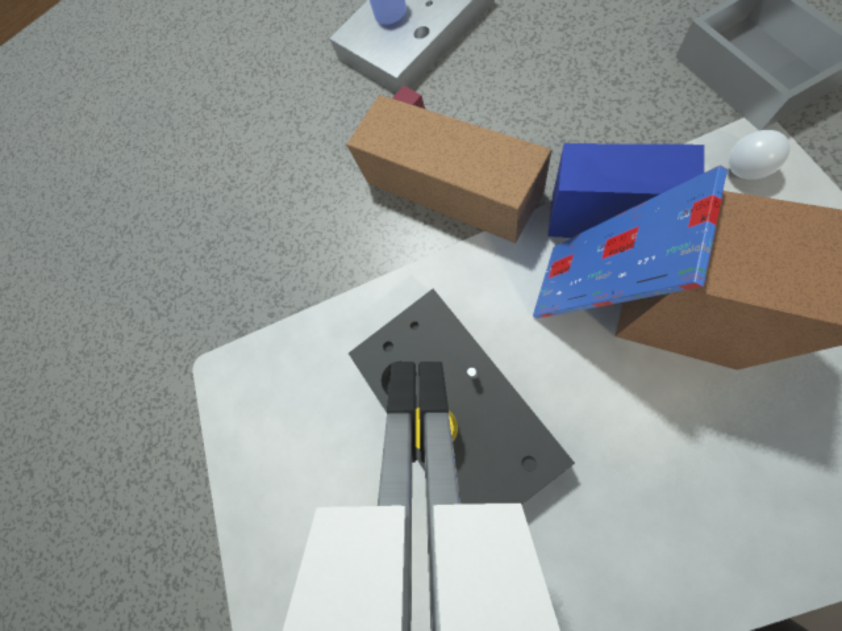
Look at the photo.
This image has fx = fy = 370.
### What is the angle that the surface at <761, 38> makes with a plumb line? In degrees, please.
89°

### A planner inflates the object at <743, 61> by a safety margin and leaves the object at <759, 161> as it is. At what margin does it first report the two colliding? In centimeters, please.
2.5 cm

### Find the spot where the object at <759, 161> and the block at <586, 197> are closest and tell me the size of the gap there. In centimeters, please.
5.6 cm

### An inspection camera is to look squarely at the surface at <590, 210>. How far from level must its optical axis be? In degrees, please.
0°

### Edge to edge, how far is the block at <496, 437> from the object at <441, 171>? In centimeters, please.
8.4 cm

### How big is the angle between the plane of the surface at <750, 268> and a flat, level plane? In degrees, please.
0°

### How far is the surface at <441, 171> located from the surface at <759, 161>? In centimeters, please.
26.6 cm

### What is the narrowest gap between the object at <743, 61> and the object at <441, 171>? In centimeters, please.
19.4 cm

